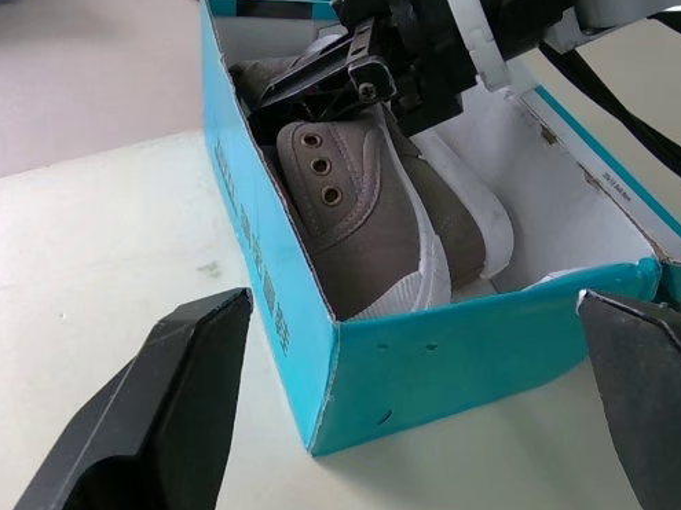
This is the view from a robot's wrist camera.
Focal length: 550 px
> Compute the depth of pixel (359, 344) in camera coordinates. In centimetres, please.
13.9 centimetres
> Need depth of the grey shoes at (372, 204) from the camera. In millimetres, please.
206 millimetres
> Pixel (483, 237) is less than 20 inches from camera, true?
yes
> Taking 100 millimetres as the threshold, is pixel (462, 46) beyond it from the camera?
yes
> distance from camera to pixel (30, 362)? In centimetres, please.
21.4 centimetres
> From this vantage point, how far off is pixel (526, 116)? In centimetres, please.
22.7 centimetres
